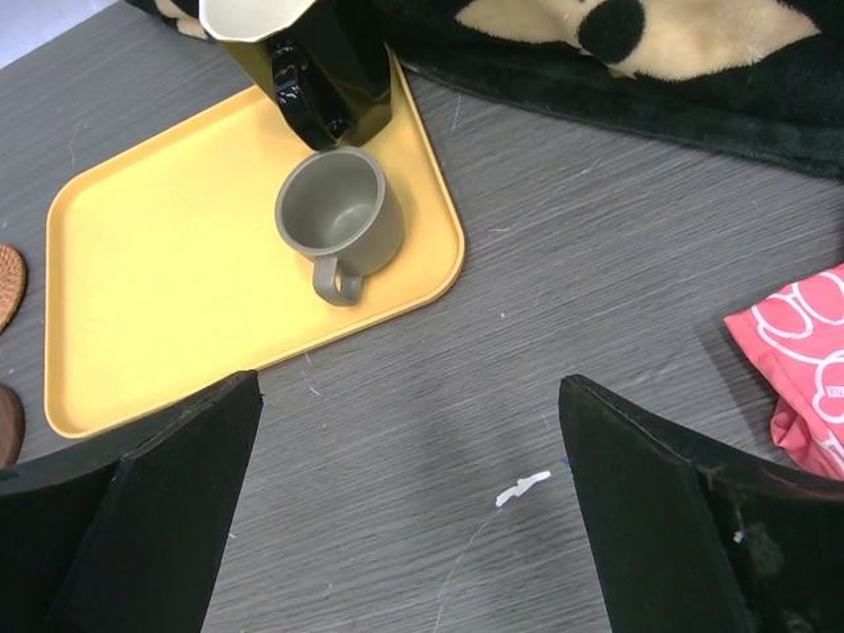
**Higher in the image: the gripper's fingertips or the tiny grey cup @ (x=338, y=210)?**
the tiny grey cup @ (x=338, y=210)

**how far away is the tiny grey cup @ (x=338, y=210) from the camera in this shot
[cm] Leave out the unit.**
32.4

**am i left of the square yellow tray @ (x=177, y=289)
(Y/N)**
N

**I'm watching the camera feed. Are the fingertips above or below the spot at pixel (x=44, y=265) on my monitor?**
below

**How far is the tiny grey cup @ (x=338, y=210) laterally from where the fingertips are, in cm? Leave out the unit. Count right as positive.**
-4.6

